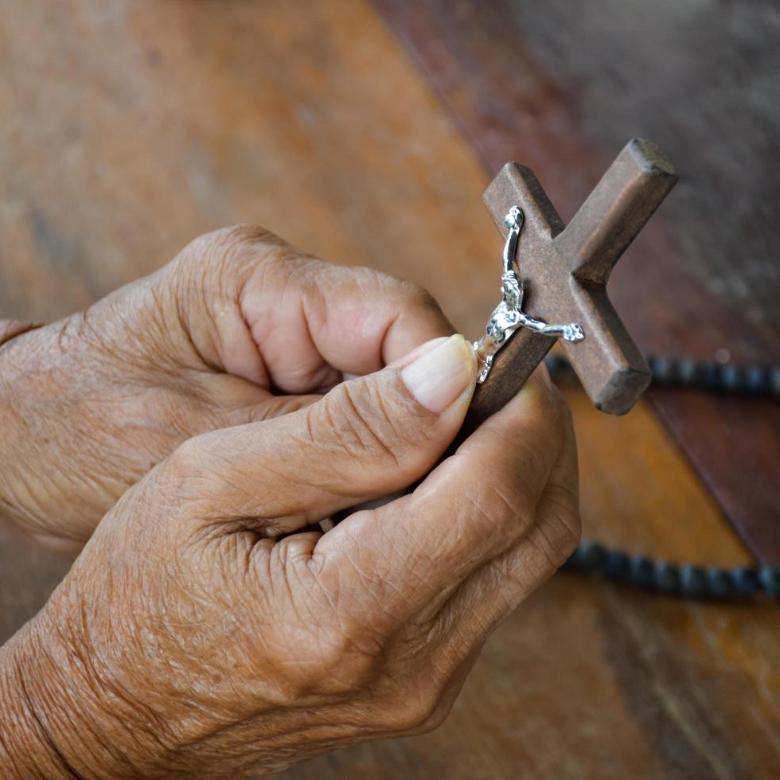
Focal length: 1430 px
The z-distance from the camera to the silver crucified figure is 29.5 cm.
